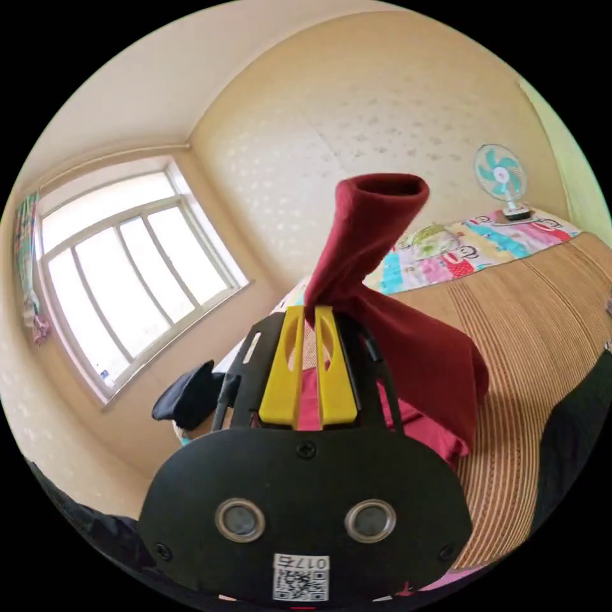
The dark garment @ (189, 393) sits 615 mm from the camera.
The image puts the spot at (220, 287) at a depth of 1929 mm.
The spot at (313, 224) has a depth from the camera of 1563 mm.
The range from the camera to the spot at (329, 155) is 1139 mm.
The real-world distance between the spot at (347, 171) and the dark garment @ (189, 393) is approximately 1777 mm.
The distance from the camera to the spot at (404, 244) comes out to 1198 mm.
